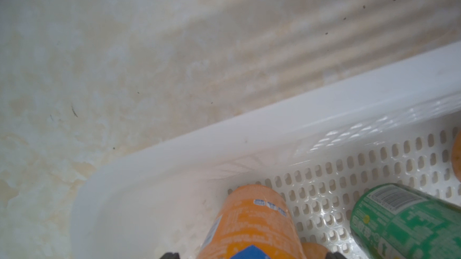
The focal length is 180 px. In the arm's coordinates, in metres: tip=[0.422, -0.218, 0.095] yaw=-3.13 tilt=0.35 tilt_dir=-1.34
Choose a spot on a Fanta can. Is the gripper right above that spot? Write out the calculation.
Fanta can: pixel (250, 230)
Where the gripper would land: (252, 199)
Error right in the image ≈ 0.002 m
Error up in the image ≈ 0.018 m (as if seen from straight overhead; perspective puts the point's pixel below the landing spot)
Image right, in the arm's axes = (cos(yaw), sin(yaw)) = (cos(-3.13), sin(-3.13)) = (-1.000, -0.012)
Image up, in the arm's axes = (-sin(yaw), cos(yaw)) = (0.012, -1.000)
Move = error right × image right + error up × image up = 0.002 × (-1.000, -0.012) + 0.018 × (0.012, -1.000) = (-0.002, -0.018) m
Goal = tip + move = (0.422, -0.218) + (-0.002, -0.018) = (0.420, -0.236) m
Distance to move = √((-0.002)² + (-0.018)²) = 0.018 m
Lined up (within 0.02 m)? 0.018 < 0.02, so yes
